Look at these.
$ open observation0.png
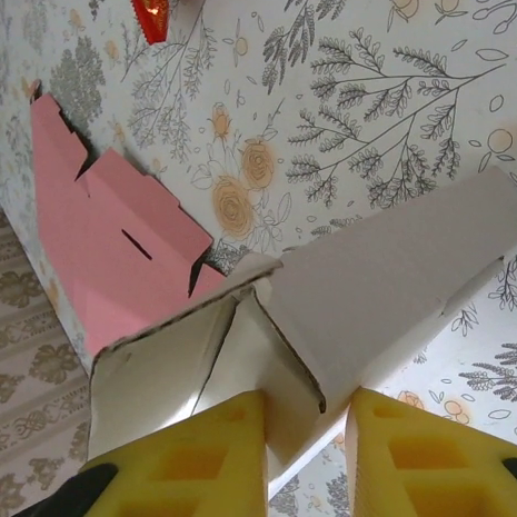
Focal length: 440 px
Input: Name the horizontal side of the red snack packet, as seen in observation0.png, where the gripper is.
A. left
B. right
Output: B
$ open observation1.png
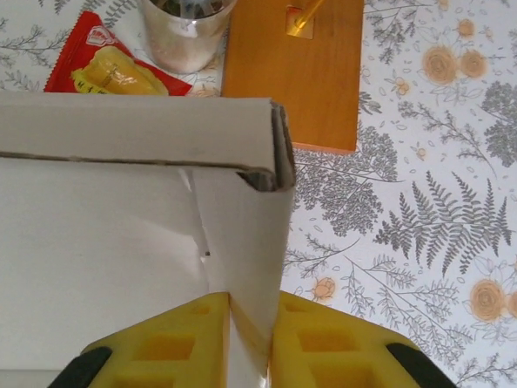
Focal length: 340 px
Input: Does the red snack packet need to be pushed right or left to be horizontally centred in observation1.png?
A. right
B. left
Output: A
